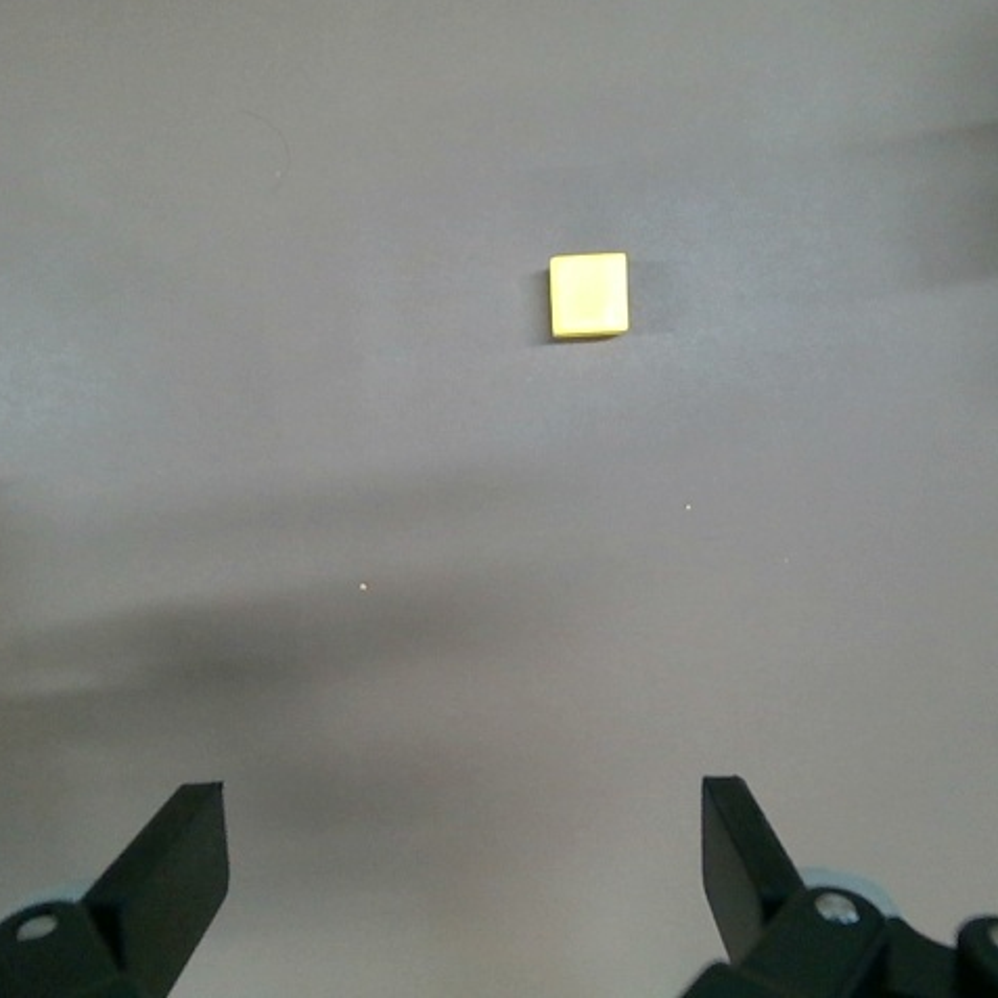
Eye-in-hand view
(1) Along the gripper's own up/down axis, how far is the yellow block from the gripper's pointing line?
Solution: 15.4 centimeters up in the tool frame.
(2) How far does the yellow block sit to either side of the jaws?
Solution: I'd say 5.9 centimeters right.
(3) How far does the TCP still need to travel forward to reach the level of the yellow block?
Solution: Estimated 37.0 centimeters.
